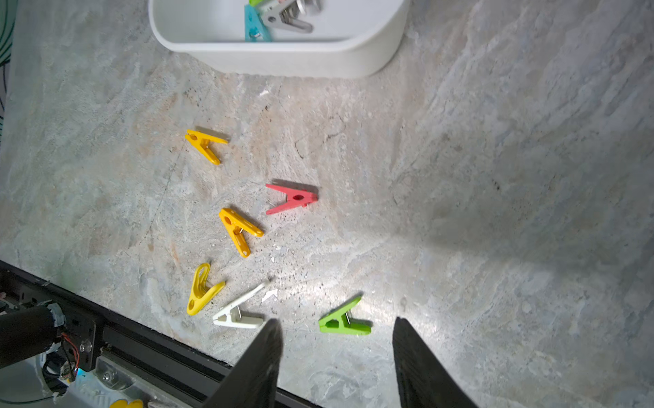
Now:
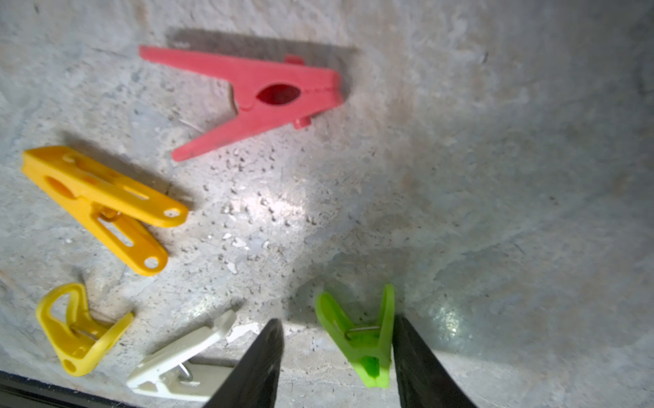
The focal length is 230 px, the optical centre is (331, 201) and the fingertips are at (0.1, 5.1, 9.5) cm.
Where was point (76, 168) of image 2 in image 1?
[234, 215]
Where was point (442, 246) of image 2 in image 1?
[349, 252]
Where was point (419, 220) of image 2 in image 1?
[340, 241]
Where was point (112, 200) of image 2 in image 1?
[242, 225]
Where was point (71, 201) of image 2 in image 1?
[229, 225]
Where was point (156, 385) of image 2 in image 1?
[227, 316]
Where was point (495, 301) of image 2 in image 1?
[370, 278]
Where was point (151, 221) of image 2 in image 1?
[251, 235]
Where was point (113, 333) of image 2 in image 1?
[211, 293]
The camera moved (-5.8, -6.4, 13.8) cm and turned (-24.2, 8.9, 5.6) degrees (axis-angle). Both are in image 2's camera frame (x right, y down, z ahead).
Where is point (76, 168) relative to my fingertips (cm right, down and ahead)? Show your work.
Same point in image 1: (234, 215)
Lens distortion: small
With the camera's turn undone = (234, 215) rotated by (24.2, -8.9, -5.6) degrees = (178, 124)
Disparity in x = 178 - 76 = 102 px
Pixels from centre = 178 - 331 = -153 px
Depth = (focal length * move right - pixels from centre * move ahead) / disparity = (230 * (-5.8) - (-153) * 13.8) / 102 = (-1334 - (-2111.4)) / 102 = 777.4 / 102 = 7.6 cm
Right of the camera = (x - centre x) * depth / focal length = (76 - 331) * 7.6 / 230 = -8.4 cm
Down from the camera = (y - centre y) * depth / focal length = (168 - 201) * 7.6 / 230 = -1.1 cm
From the fingertips = (right, down, depth) - fingertips = (-8.4, -1.1, 7.6) - (0.1, 5.1, 9.5) = (-8.5, -6.2, -1.9) cm
If I closed now, would that point be between the fingertips? no
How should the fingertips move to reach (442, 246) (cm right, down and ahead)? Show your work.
Same point in image 1: (349, 252)
Lens distortion: small
With the camera's turn undone = (349, 252) rotated by (24.2, -8.9, -5.6) degrees = (313, 153)
Disparity in x = 313 - 442 = -129 px
Pixels from centre = 313 - 331 = -18 px
Depth = (focal length * move right - pixels from centre * move ahead) / disparity = (230 * (-5.8) - (-18) * 13.8) / (-129) = (-1334 - (-248.4)) / (-129) = -1085.6 / (-129) = 8.4 cm
Right of the camera = (x - centre x) * depth / focal length = (442 - 331) * 8.4 / 230 = 4.1 cm
Down from the camera = (y - centre y) * depth / focal length = (246 - 201) * 8.4 / 230 = 1.6 cm
From the fingertips = (right, down, depth) - fingertips = (4.1, 1.6, 8.4) - (0.1, 5.1, 9.5) = (4.0, -3.5, -1.1) cm
If I closed now, would that point be between the fingertips? no
